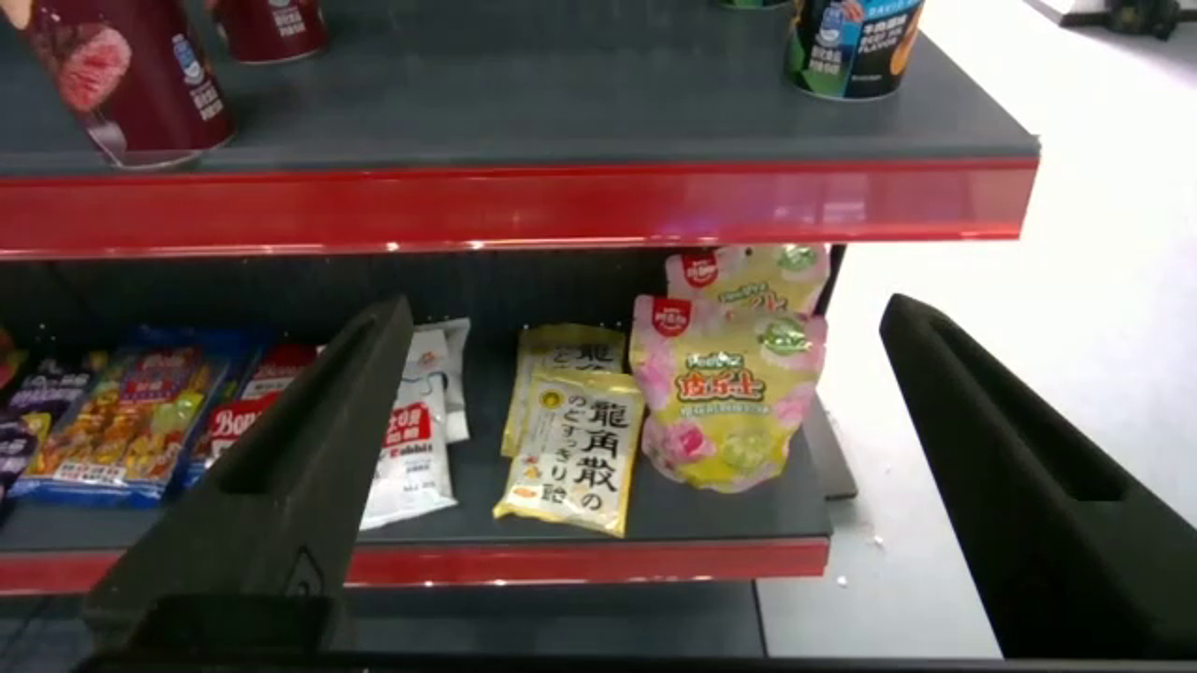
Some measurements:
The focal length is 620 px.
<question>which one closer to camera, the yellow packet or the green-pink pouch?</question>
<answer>The green-pink pouch is closest.</answer>
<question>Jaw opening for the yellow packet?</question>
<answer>Probably around 11.9 cm.</answer>
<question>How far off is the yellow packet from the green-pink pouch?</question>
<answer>Straight line: 19.4 cm.</answer>
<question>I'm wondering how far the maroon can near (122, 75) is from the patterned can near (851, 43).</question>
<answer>That's roughly 35.0 cm.</answer>
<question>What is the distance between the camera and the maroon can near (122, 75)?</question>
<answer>I'd say 27.7 cm.</answer>
